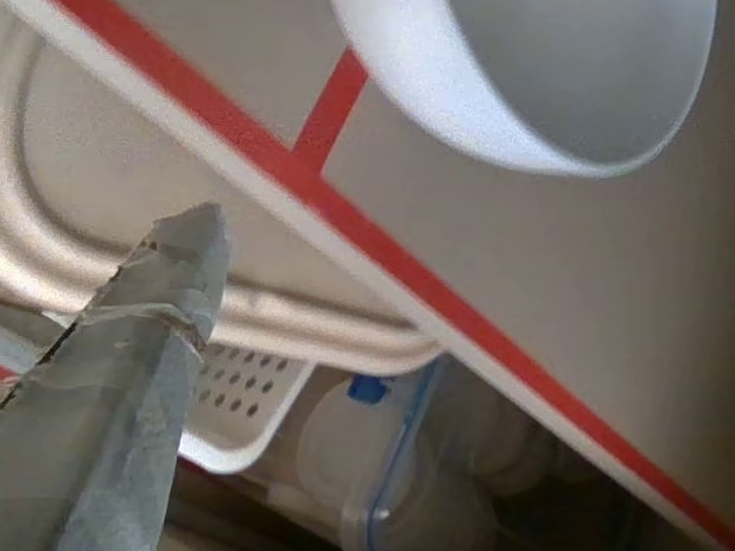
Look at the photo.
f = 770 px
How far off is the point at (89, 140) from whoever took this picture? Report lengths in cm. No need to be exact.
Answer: Approximately 25 centimetres.
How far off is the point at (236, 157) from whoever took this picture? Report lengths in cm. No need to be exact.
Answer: Approximately 18 centimetres.
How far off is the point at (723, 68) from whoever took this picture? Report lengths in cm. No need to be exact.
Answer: Approximately 32 centimetres.
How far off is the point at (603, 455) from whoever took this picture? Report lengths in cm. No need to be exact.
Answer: Approximately 29 centimetres.
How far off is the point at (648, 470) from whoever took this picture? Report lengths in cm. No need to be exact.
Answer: Approximately 30 centimetres.
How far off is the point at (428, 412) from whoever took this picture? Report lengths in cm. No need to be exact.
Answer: Approximately 49 centimetres.
